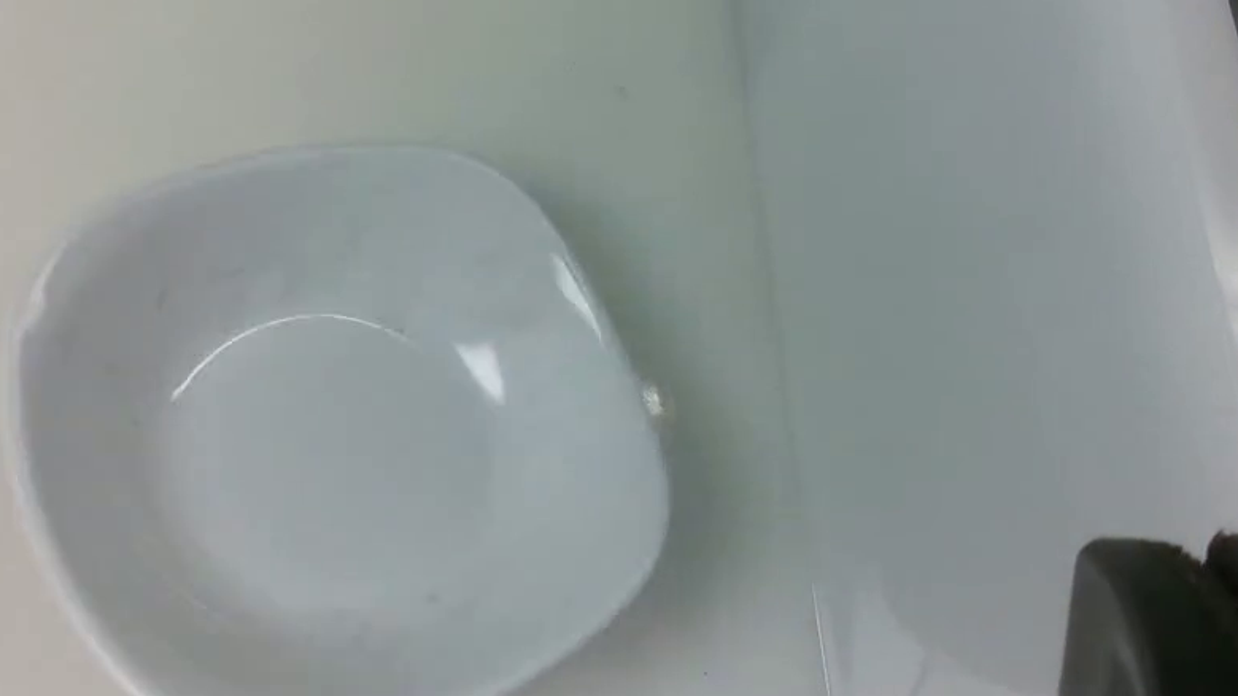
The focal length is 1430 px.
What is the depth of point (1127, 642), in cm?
10.1
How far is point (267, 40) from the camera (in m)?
0.350
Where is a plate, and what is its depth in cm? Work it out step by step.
Location: (332, 445)
Edges: (50, 571), (603, 309)
Size in pixels = √((603 − 50)² + (571 − 309)²) = 612 px
Real size ≈ 13.5 cm
Distance from the camera = focal length × real size / size in pixels = 1430 × 13.5 / 612 = 31.5 cm
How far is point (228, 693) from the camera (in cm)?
29.7
